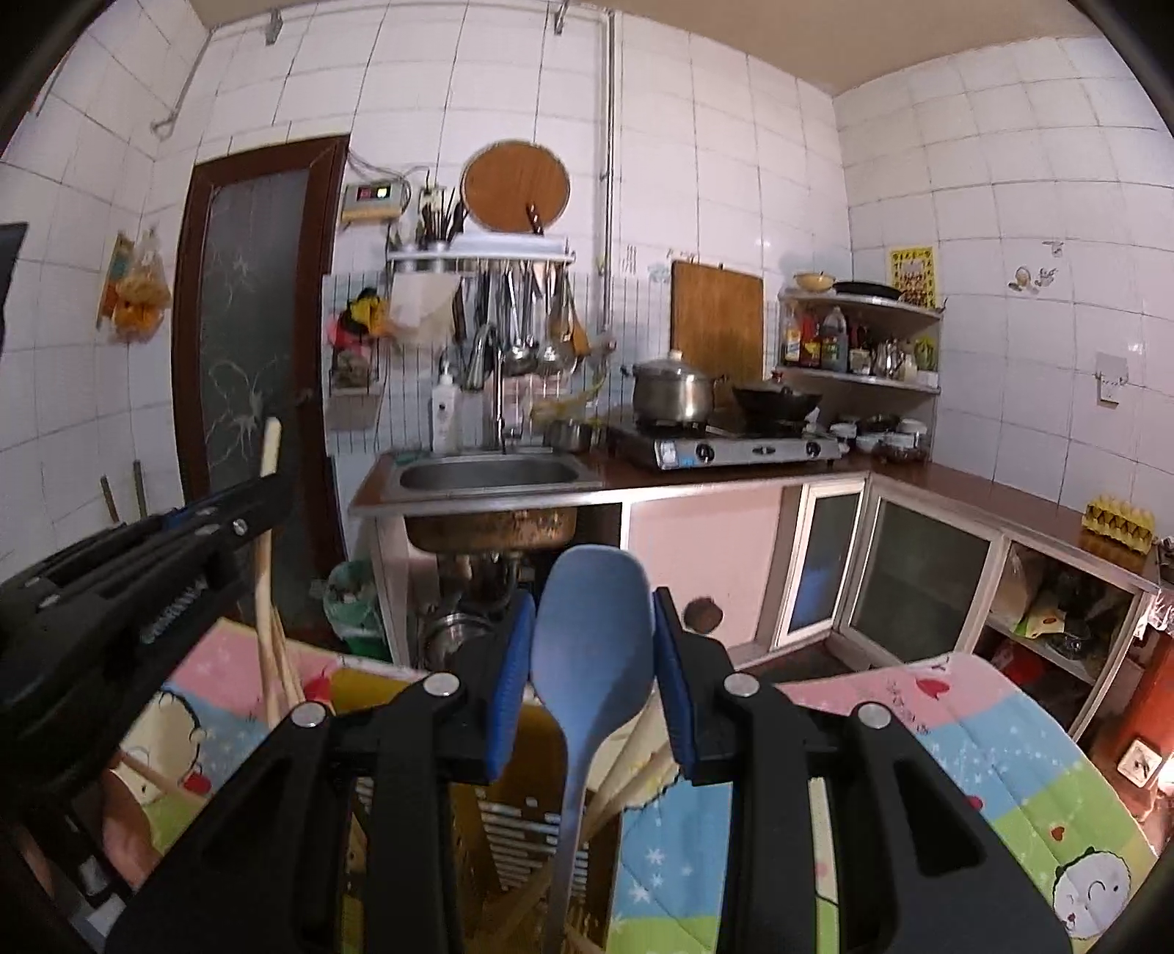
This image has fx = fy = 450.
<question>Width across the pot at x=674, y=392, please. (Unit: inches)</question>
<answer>The physical width of the pot at x=674, y=392 comes out to 8.8 in.</answer>
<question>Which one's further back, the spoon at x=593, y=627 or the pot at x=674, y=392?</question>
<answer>Between the pot at x=674, y=392 and the spoon at x=593, y=627, the one that lies farther from the camera is the pot.</answer>
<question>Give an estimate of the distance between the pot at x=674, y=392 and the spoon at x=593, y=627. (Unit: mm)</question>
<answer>Between the pot at x=674, y=392 and the spoon at x=593, y=627, the distance is 1172 mm.</answer>
